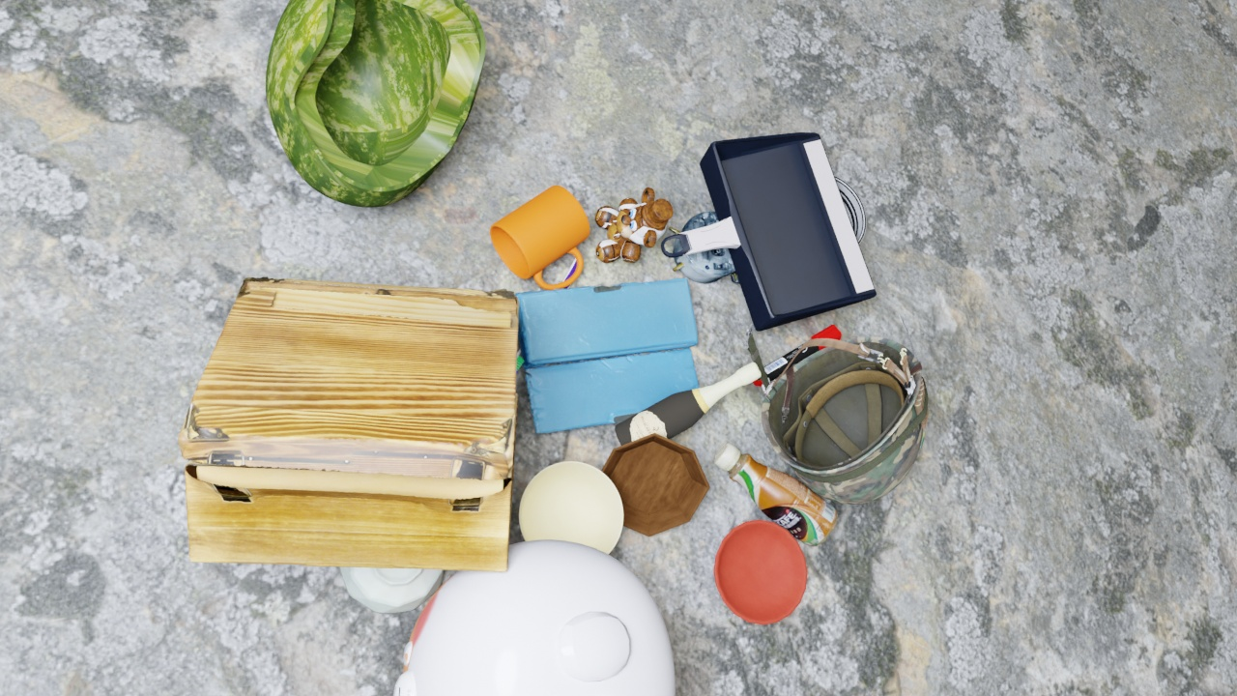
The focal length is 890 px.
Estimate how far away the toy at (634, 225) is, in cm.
110.6
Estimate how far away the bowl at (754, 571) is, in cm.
107.7
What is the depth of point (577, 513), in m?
0.969
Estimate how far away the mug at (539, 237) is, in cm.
108.4
